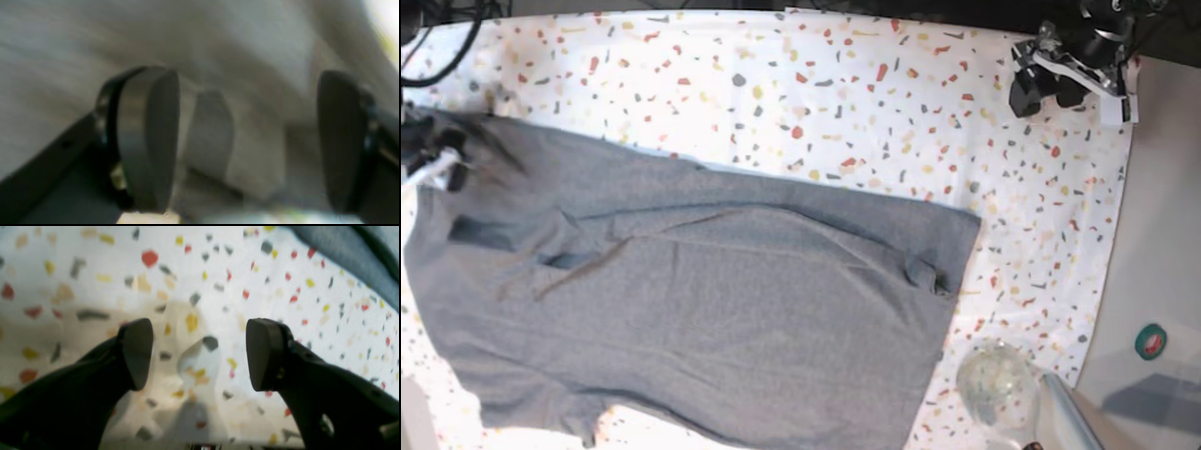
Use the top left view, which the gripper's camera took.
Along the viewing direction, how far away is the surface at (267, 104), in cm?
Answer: ~14.8 cm
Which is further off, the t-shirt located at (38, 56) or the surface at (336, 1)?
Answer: The t-shirt located at (38, 56)
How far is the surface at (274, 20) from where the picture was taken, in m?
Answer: ~0.141 m
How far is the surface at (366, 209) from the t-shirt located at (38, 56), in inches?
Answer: ~6.1 in
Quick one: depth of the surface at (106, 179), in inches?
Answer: ~3.5 in
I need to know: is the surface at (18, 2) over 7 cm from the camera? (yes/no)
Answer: Yes
